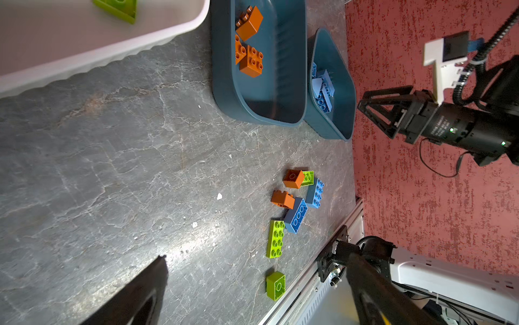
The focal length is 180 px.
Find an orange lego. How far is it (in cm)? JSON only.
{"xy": [283, 200], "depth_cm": 33.9}
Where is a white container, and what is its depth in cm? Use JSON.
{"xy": [60, 37], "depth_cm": 15.3}
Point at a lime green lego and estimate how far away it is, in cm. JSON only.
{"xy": [276, 278], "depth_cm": 33.7}
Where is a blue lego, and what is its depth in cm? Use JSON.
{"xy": [296, 213], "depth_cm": 37.7}
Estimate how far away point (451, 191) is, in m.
0.586
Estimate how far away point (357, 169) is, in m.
0.764
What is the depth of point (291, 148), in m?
0.403
